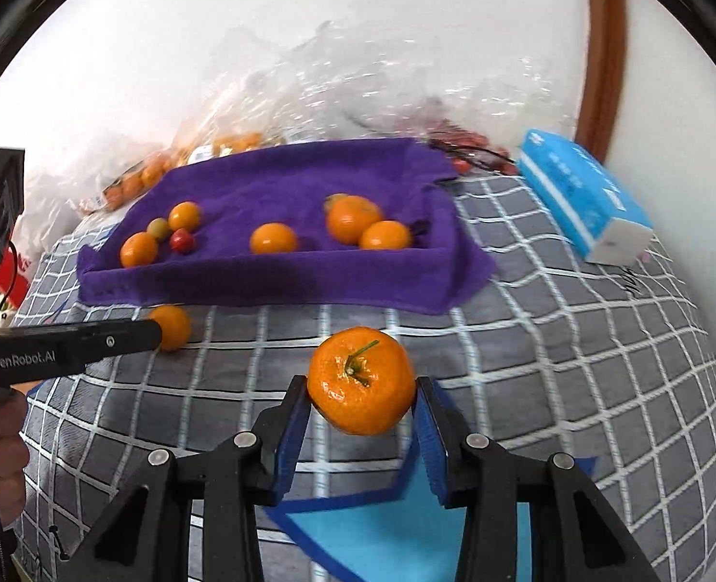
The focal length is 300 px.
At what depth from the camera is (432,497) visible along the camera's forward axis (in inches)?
4.33

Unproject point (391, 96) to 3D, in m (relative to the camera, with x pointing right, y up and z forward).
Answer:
(0.036, 0.220, 0.280)

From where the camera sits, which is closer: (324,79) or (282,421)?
(282,421)

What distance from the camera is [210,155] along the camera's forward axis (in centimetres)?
36.0

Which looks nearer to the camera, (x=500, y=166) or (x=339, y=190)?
(x=339, y=190)

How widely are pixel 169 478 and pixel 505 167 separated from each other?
0.408m

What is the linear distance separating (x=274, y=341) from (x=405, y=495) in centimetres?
11.9

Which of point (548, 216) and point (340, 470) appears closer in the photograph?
point (340, 470)

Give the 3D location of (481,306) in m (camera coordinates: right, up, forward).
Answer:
(0.081, -0.010, 0.184)

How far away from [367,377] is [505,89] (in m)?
0.431

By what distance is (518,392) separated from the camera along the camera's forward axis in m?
0.138

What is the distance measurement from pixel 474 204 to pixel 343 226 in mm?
141

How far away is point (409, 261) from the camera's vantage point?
0.573ft

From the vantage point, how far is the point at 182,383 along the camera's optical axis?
0.528 feet

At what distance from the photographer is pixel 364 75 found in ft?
0.877

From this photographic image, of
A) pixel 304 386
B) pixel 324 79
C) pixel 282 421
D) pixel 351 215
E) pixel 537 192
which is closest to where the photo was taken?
pixel 282 421

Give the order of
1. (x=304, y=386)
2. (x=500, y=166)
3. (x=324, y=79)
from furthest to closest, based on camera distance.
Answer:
1. (x=500, y=166)
2. (x=324, y=79)
3. (x=304, y=386)

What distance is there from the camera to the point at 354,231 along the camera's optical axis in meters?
0.213

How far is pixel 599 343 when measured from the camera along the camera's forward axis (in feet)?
0.491

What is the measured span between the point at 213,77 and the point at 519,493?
1.674 feet

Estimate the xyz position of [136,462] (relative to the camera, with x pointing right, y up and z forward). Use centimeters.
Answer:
(-13.6, -10.1, 11.9)

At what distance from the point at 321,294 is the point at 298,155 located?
212mm

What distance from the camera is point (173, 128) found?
0.407 m
